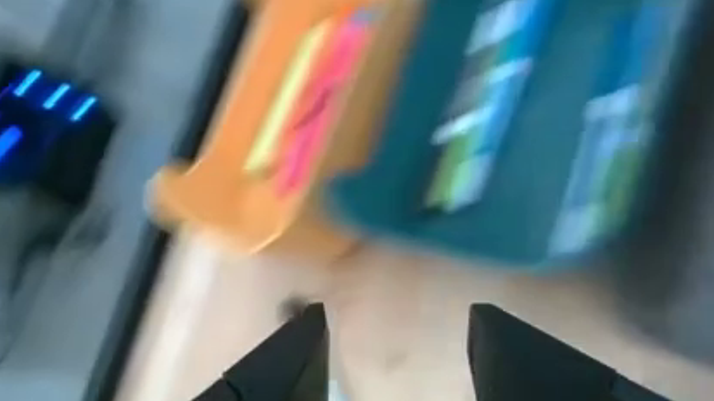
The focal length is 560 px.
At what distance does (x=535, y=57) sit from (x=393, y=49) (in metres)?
0.082

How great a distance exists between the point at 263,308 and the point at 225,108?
0.149 m

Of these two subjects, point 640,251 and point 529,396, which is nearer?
point 529,396

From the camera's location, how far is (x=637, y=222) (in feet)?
0.863

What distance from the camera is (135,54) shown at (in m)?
2.573

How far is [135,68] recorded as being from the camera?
8.425ft

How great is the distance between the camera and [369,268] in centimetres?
34.9

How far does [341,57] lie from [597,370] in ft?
1.116

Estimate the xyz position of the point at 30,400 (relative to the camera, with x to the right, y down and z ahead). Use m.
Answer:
(-1.304, 0.797, 2.144)

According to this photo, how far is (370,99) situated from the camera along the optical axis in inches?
13.25

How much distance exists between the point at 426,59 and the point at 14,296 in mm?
2685

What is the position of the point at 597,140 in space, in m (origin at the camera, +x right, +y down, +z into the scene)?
(0.120, -0.030, 0.285)

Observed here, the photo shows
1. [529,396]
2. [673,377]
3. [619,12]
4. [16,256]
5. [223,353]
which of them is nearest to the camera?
[529,396]

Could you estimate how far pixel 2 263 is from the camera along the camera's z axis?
2.375 meters

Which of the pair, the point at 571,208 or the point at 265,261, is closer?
the point at 571,208

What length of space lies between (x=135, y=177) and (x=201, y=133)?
2.047 meters

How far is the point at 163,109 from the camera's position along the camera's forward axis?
2.522m

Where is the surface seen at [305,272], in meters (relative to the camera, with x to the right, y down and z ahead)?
(-0.035, 0.049, 0.377)

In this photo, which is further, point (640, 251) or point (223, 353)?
point (223, 353)

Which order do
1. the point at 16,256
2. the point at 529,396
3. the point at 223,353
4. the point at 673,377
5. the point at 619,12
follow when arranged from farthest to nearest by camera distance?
the point at 16,256 > the point at 223,353 > the point at 619,12 > the point at 673,377 > the point at 529,396

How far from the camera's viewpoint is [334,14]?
41.4 centimetres

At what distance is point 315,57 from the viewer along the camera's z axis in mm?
412

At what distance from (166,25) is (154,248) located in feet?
7.866
